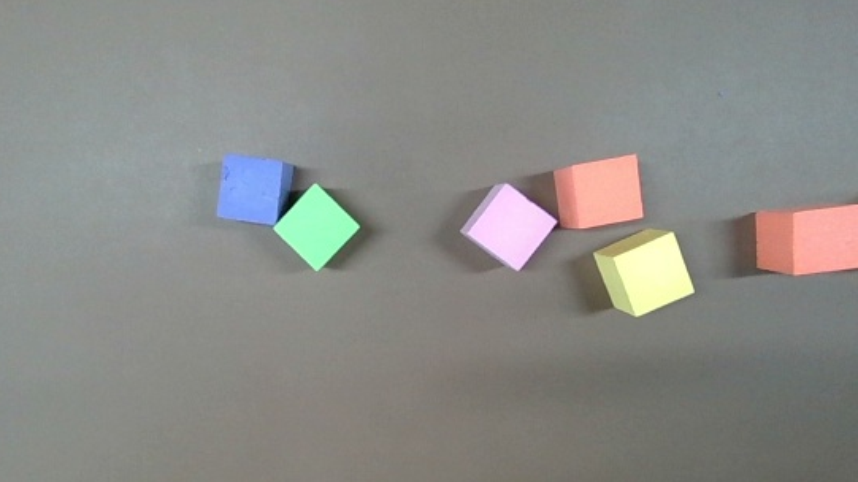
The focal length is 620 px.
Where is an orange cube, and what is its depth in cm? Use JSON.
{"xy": [598, 192], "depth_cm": 57.2}
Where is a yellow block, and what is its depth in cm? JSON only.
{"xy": [644, 273], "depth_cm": 58.2}
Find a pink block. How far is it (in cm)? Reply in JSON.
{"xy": [506, 225], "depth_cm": 58.3}
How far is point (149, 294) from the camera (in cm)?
67.3
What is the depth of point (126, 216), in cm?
66.1
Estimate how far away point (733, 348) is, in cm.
64.9
